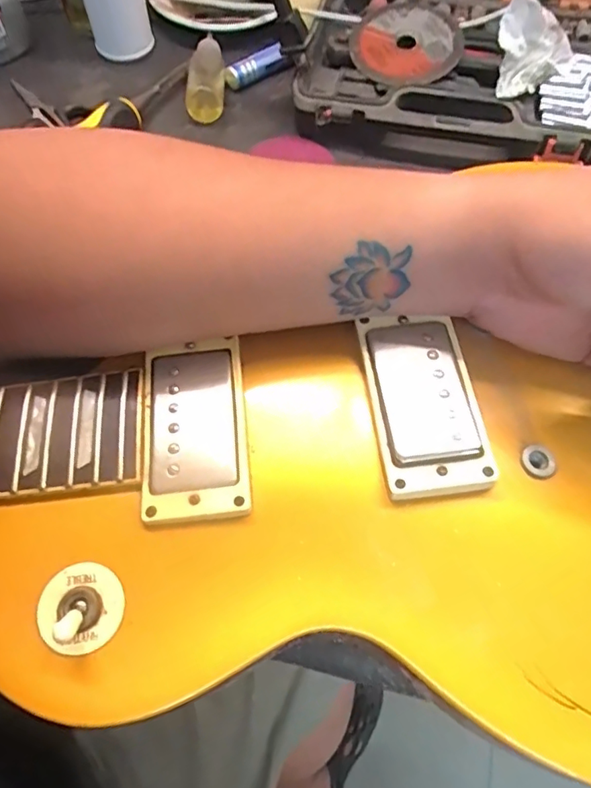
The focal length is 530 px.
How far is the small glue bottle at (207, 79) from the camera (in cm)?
43.3
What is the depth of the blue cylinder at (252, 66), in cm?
44.5
